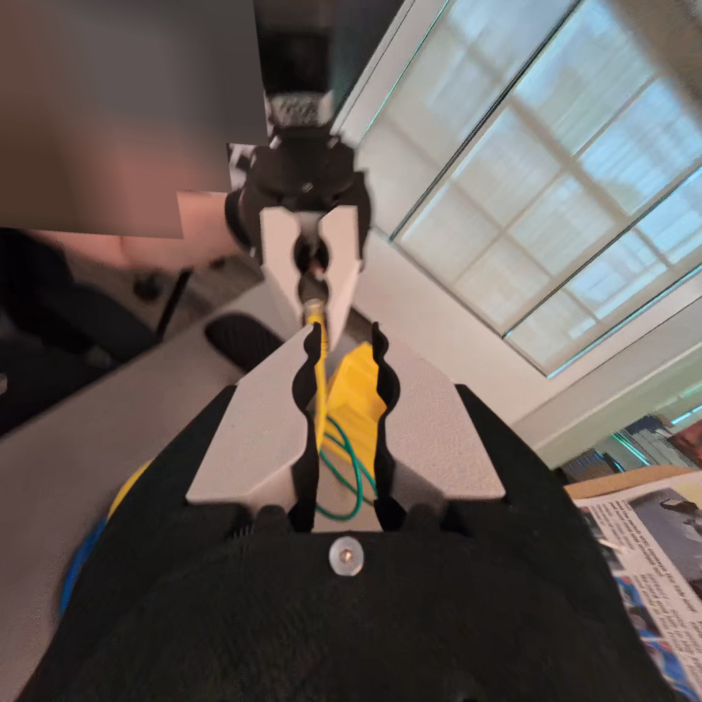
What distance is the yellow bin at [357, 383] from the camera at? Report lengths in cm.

Around 63.9 cm.

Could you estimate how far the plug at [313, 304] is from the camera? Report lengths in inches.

Around 7.7 in.

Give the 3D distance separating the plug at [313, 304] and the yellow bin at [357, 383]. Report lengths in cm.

Around 45.6 cm.

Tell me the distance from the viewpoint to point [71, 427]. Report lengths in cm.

Around 29.1 cm.

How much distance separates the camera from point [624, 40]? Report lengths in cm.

Around 204.6 cm.

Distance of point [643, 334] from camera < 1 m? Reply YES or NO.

NO.

